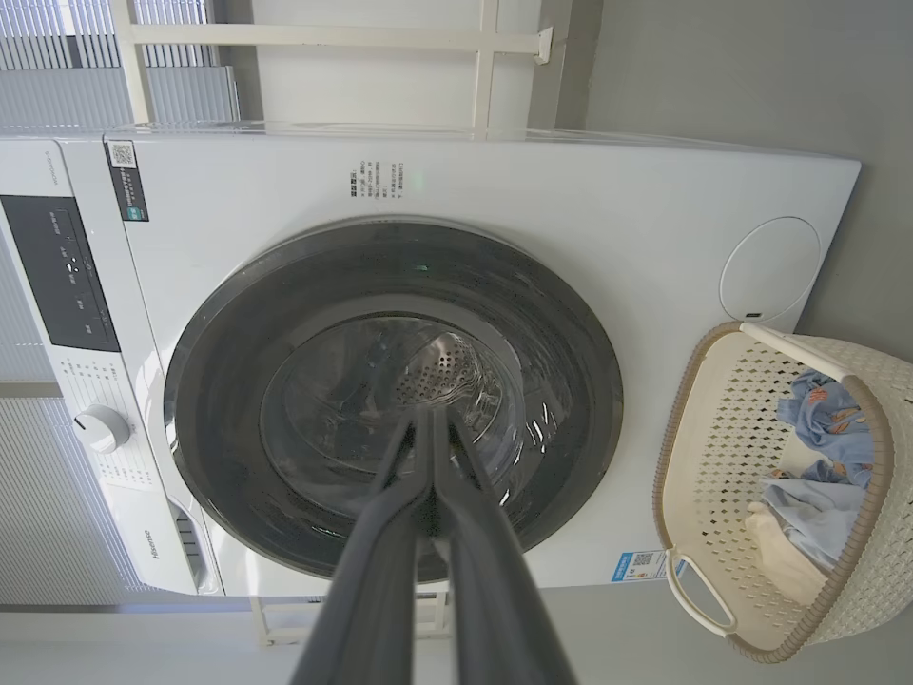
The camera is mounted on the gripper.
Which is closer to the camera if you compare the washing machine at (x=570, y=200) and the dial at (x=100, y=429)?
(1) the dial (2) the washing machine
(2) the washing machine
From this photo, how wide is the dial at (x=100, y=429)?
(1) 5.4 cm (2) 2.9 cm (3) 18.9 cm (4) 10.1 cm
(1) 5.4 cm
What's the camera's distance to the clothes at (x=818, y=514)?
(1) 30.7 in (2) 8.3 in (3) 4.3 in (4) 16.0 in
(4) 16.0 in
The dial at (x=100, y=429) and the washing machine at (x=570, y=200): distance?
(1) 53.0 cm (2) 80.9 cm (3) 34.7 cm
(1) 53.0 cm
